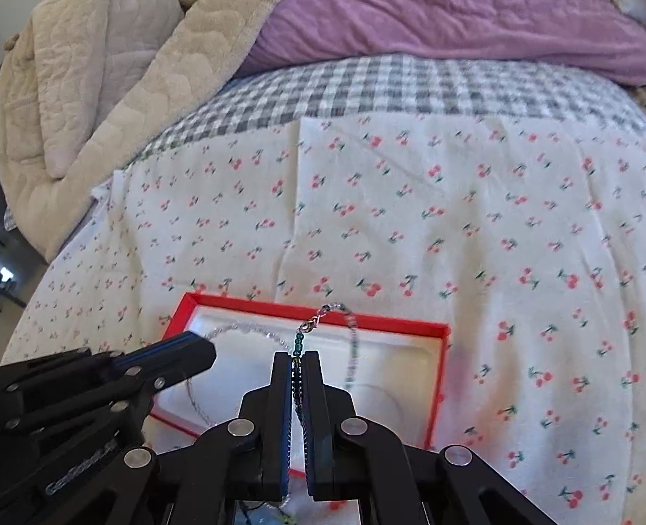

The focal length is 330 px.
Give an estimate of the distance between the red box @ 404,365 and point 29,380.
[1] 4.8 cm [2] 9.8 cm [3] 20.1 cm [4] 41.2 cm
3

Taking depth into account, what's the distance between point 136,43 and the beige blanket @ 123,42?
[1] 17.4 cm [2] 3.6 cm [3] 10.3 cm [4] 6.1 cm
2

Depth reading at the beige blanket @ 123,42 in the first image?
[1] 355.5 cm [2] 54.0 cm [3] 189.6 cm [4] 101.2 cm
2

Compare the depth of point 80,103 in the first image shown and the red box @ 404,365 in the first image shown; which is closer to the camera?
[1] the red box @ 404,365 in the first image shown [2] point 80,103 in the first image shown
1

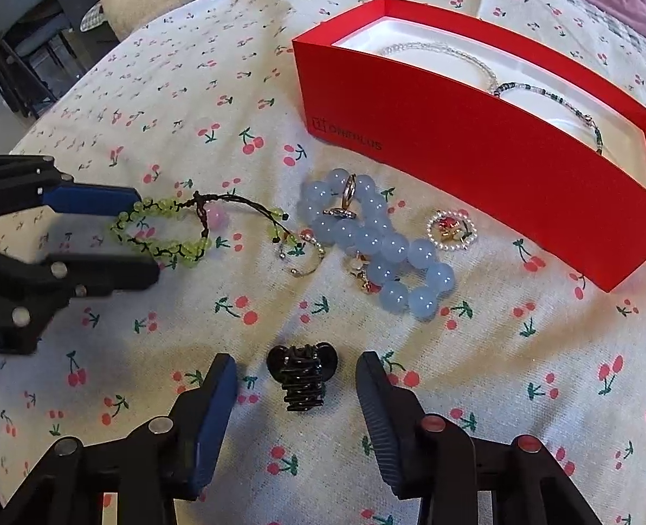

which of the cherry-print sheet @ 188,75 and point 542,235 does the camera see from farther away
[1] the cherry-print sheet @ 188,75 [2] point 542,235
1

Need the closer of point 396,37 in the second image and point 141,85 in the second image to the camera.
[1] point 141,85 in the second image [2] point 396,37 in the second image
2

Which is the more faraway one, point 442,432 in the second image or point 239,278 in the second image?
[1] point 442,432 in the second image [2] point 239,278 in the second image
2

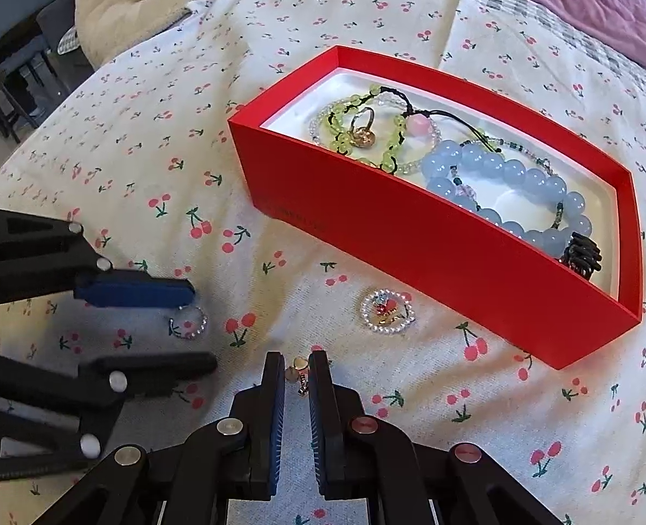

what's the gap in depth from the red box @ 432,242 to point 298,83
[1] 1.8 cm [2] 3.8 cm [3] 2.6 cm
2

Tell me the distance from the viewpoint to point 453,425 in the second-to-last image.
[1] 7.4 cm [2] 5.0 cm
1

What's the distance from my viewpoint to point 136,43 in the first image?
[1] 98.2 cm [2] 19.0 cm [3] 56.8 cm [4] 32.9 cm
3

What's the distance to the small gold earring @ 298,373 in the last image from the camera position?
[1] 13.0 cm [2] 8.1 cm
1

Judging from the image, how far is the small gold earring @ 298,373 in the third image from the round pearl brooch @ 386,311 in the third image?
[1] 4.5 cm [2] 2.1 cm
1

